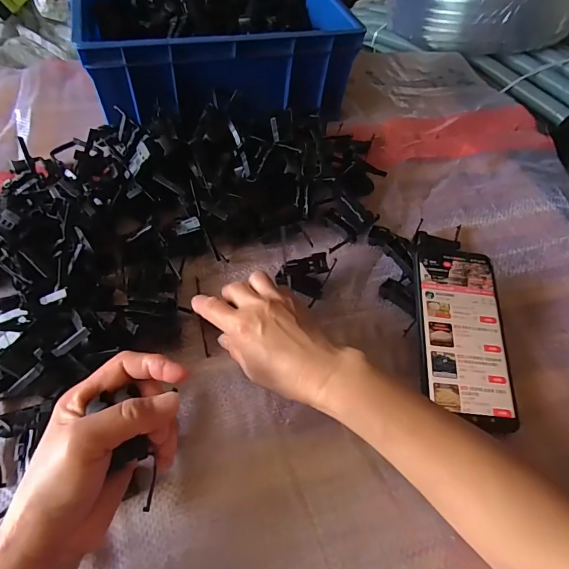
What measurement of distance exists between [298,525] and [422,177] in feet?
1.37

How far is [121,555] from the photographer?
0.27m

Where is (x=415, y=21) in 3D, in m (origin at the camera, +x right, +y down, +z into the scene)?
(0.270, -0.546, 0.786)

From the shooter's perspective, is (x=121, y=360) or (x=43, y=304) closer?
(x=121, y=360)

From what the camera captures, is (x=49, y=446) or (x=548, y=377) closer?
(x=49, y=446)

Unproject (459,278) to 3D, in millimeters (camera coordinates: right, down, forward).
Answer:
(168, -6, 379)

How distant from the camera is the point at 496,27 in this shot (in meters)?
0.68

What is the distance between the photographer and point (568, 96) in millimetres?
651

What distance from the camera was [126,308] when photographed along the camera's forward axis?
345mm

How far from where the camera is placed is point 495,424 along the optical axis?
1.083 feet

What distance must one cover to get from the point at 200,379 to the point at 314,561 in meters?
0.15

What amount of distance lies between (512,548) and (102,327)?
1.023 feet

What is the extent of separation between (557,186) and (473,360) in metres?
0.35

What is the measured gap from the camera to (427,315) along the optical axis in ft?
1.19

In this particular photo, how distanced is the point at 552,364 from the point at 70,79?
0.71m

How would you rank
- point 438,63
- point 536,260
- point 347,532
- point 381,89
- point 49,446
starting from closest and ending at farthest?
point 49,446, point 347,532, point 536,260, point 381,89, point 438,63

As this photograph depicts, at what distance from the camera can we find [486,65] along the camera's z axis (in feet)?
2.37

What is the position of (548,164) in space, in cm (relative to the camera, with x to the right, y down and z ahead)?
(39.2, -18.0, 57.6)

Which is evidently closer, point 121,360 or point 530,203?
point 121,360

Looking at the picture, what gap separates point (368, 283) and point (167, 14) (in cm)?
41.6

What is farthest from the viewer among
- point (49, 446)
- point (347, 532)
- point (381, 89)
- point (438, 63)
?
point (438, 63)

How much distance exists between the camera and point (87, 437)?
0.21 meters

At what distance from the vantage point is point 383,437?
0.26 m
